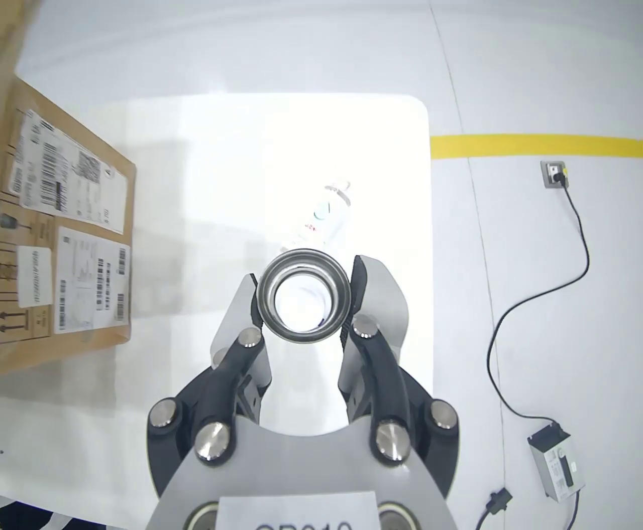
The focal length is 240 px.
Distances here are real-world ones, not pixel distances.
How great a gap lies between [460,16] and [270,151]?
4.822 feet

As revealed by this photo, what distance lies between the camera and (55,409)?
0.957 ft

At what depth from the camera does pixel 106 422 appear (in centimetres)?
29.0

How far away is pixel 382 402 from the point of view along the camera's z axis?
0.218 ft

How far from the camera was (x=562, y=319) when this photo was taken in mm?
841

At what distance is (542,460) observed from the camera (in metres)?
0.76

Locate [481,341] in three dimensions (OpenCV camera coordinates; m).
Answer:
(0.595, 0.274, 0.837)

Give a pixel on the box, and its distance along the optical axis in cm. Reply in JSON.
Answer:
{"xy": [75, 261], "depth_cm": 23.4}

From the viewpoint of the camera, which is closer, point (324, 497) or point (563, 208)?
point (324, 497)

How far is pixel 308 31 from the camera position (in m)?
1.01

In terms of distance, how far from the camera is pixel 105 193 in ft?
0.87

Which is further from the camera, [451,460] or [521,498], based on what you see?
[521,498]

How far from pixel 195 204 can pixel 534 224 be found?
1167mm

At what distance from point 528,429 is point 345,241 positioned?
1.07 m

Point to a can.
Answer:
(303,297)

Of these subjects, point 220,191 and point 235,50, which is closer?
point 220,191

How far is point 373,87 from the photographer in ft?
3.19

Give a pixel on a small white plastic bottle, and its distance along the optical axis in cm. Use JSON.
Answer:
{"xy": [325, 216], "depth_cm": 27.2}

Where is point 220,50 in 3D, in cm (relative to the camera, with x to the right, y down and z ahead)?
(-41.1, -94.2, 100.1)

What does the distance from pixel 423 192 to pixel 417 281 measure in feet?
0.39
